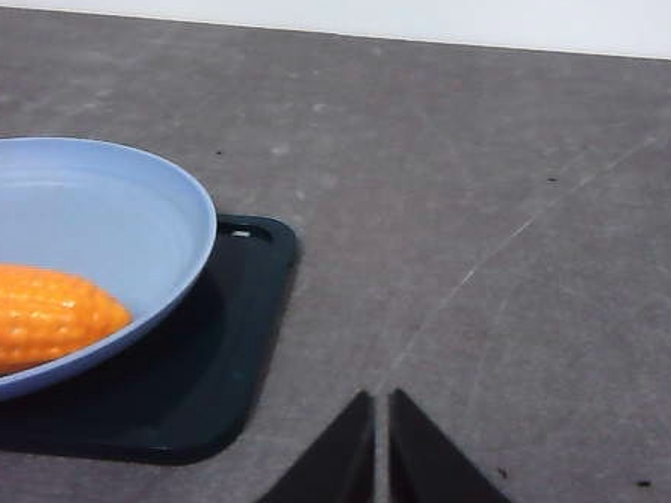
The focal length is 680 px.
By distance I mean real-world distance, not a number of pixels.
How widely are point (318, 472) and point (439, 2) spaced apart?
668 mm

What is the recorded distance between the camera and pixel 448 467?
0.09 meters

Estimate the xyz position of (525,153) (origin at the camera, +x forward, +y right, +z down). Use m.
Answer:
(0.491, 0.139, -0.072)

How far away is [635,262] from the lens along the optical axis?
0.38 meters

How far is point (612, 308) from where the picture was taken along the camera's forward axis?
1.113ft

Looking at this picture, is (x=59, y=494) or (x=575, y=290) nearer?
(x=59, y=494)

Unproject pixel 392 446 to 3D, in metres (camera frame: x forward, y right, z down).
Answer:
(0.099, 0.008, 0.028)

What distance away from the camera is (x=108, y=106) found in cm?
52.8

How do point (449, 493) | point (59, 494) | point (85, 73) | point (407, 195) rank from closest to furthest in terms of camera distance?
point (449, 493)
point (59, 494)
point (407, 195)
point (85, 73)

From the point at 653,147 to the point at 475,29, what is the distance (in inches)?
10.28

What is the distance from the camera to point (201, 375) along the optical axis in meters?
0.29

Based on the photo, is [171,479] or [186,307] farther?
[186,307]

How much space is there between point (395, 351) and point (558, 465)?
0.282 feet

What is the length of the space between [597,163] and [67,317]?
37.1 centimetres

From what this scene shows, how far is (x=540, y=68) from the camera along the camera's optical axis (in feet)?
2.15

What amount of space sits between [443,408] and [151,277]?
0.510ft

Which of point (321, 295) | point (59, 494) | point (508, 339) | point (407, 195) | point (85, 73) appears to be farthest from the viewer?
point (85, 73)

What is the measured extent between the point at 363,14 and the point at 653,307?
471 mm

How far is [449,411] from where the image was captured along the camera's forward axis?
27.9 cm

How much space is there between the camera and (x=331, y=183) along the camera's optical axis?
0.44 meters

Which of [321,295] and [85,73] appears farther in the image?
[85,73]

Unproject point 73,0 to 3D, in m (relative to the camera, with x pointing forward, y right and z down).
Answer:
(0.729, -0.272, -0.261)

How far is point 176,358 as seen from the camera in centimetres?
29.8
